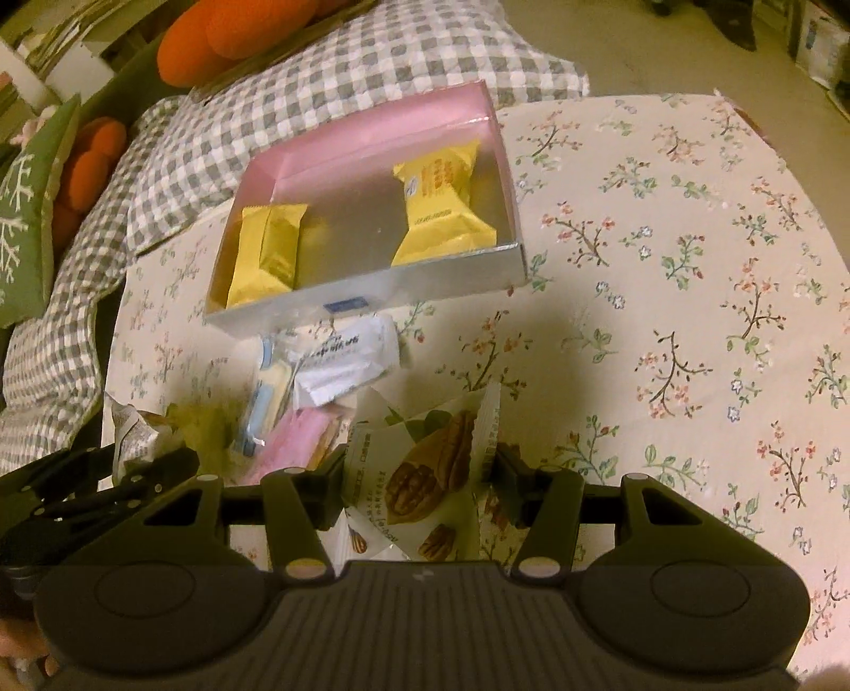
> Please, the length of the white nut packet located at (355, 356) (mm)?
Approximately 76 millimeters.
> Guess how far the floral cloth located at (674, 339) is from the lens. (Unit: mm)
Approximately 212 millimeters.
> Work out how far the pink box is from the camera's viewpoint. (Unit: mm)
Approximately 358 millimeters.
